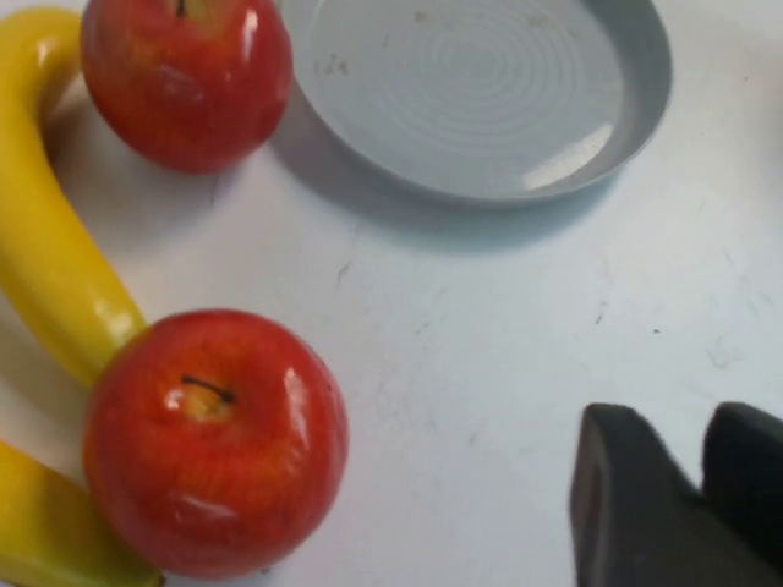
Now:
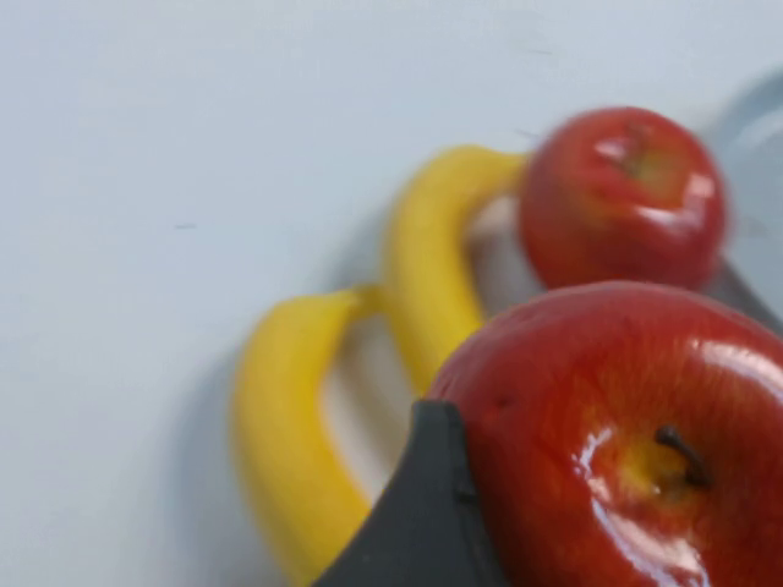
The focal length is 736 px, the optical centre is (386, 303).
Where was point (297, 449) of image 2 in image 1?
out of view
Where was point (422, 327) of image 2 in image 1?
out of view
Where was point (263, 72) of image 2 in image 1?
out of view
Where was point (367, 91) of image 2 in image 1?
out of view
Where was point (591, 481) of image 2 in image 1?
moved
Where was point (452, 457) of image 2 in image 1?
on the gripper
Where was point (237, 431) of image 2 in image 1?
out of view
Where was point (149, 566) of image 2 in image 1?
out of view
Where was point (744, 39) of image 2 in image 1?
out of view
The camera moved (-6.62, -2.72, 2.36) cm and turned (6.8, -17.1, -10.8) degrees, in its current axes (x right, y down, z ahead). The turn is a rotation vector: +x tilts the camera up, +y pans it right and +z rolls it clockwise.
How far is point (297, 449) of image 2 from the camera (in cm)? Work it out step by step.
Same point in image 1: out of view, so can't triangulate
Depth by eye ≈ 25.1 cm
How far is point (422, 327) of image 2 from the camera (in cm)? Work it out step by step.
Same point in image 1: out of view, so can't triangulate
Depth by eye ≈ 27.4 cm
